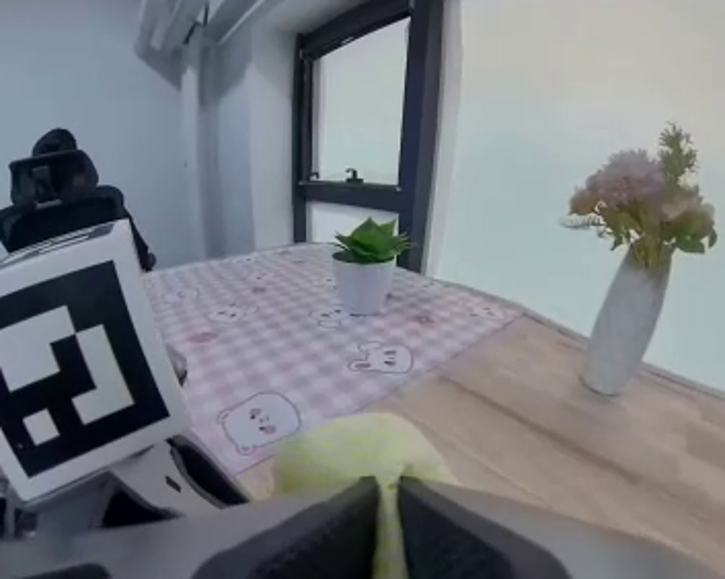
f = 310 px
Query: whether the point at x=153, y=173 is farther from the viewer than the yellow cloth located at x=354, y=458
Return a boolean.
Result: True
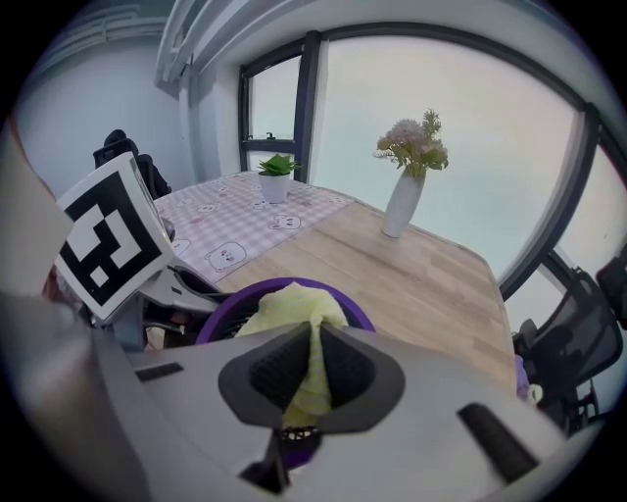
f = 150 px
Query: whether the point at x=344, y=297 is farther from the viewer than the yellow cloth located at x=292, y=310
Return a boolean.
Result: True
